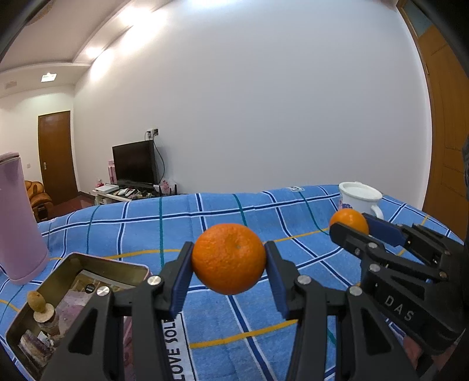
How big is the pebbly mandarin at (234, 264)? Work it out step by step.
Actual size ≈ 4.3 cm
Endpoints: (201, 234), (256, 283)
Apparent size = sqrt((256 - 201)^2 + (283 - 234)^2) = 74 px
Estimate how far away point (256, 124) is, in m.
1.217
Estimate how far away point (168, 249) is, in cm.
26.8
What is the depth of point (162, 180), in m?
1.699
